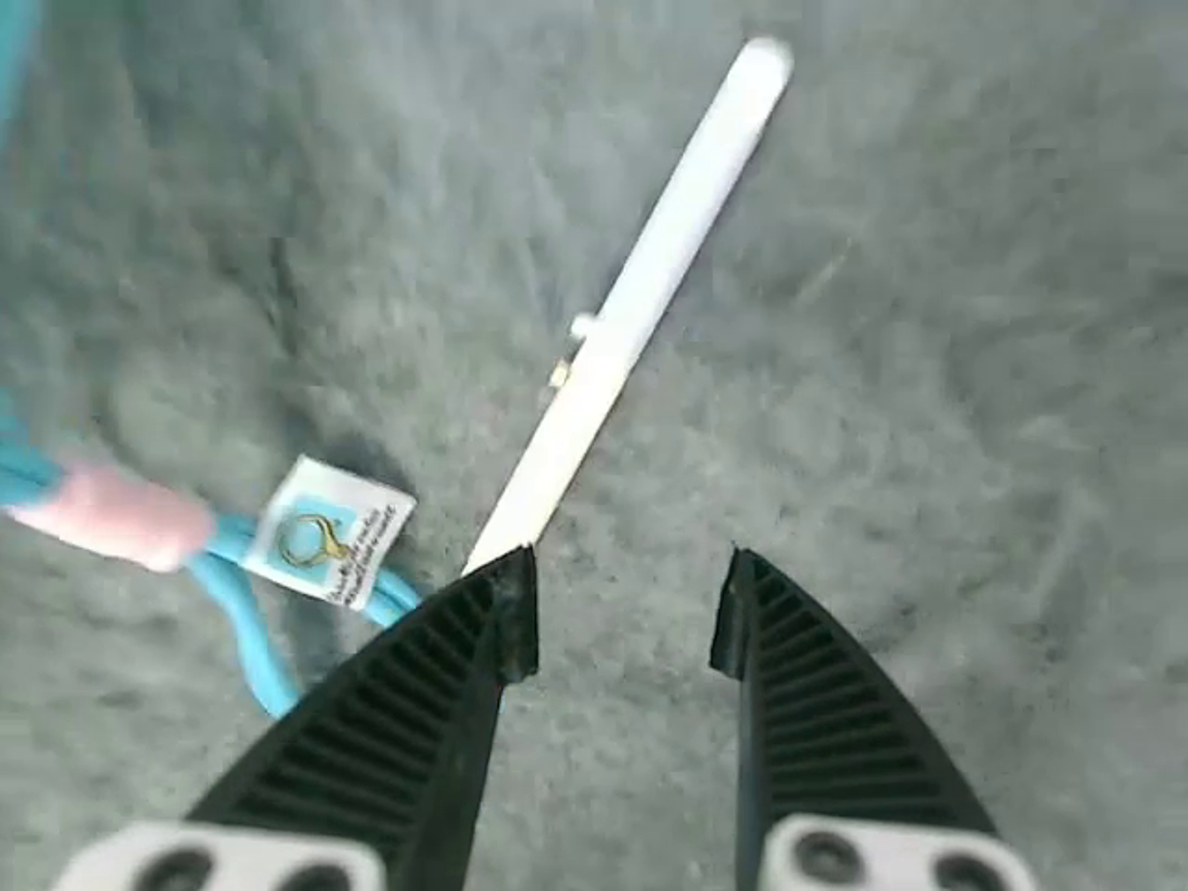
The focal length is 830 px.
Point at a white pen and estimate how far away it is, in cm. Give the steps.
Pixel: (632, 316)
Opposite edges: (606, 297), (658, 325)
Apparent size = √((658 - 606)² + (325 - 297)²) = 59 px
Actual size ≈ 1.3 cm
Distance from the camera = focal length · actual size / apparent size = 830 · 1.3 / 59 = 18.3 cm
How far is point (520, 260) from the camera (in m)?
0.183
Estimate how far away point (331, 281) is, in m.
0.183
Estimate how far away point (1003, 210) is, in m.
0.182
